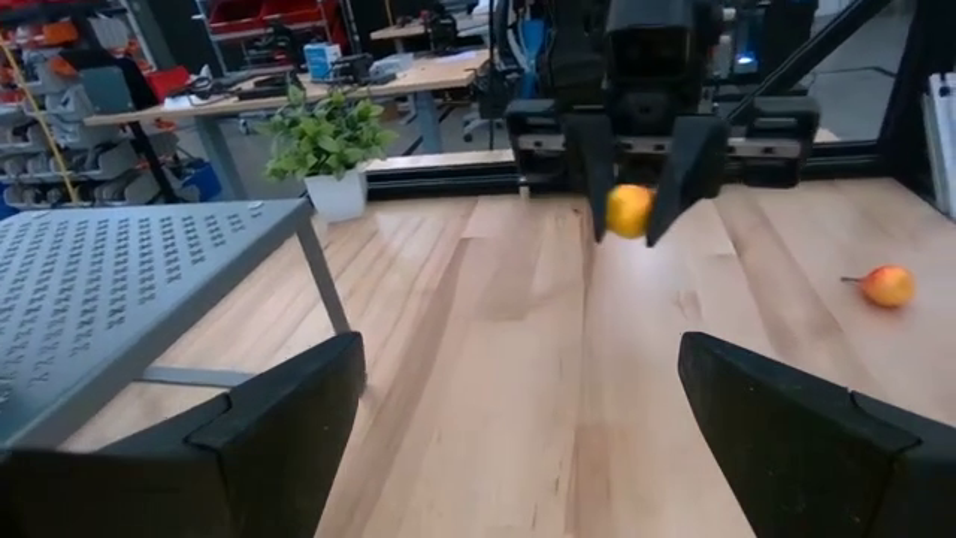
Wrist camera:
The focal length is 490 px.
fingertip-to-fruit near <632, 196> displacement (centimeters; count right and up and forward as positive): (7, 0, 17)
